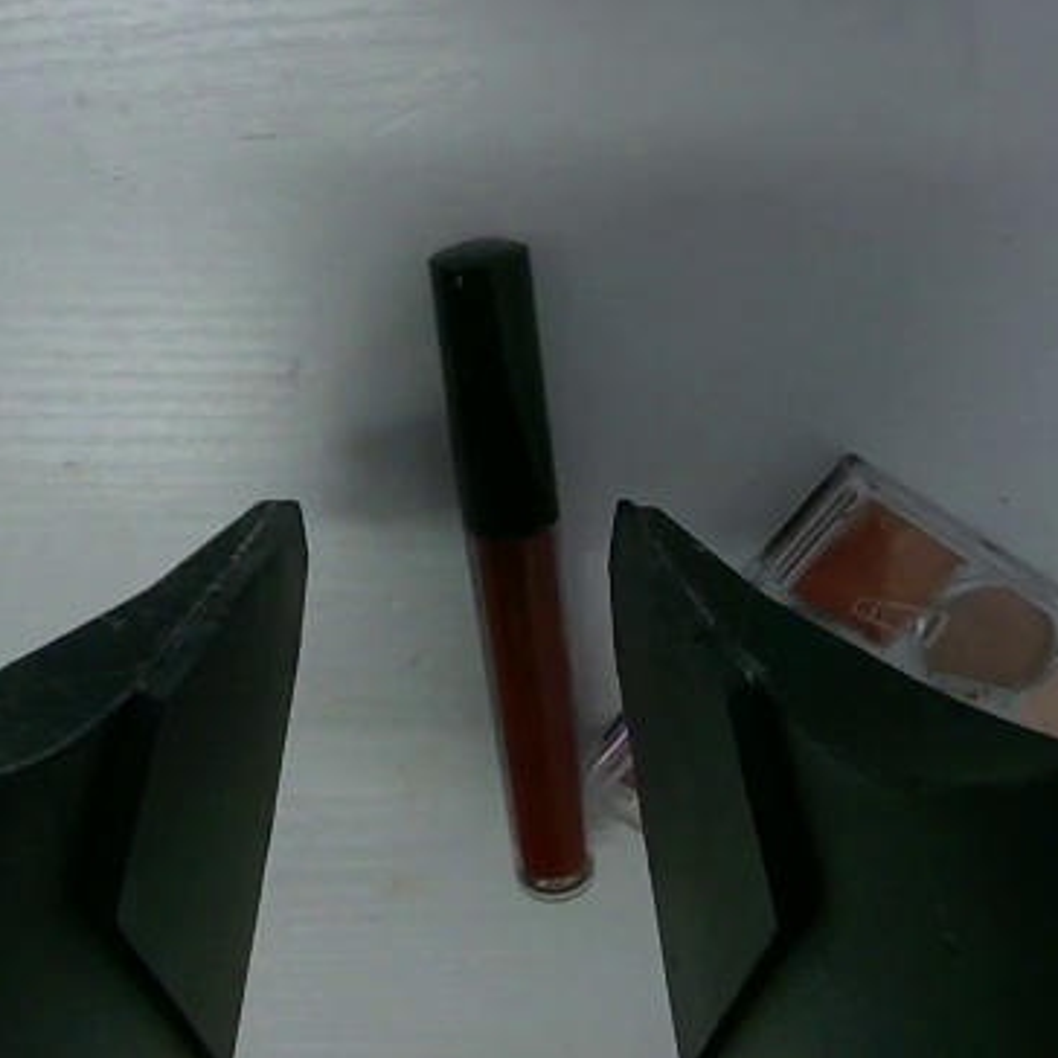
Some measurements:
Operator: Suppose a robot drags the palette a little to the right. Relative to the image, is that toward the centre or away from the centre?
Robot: Away from the centre.
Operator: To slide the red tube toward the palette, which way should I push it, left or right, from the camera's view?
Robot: Right.
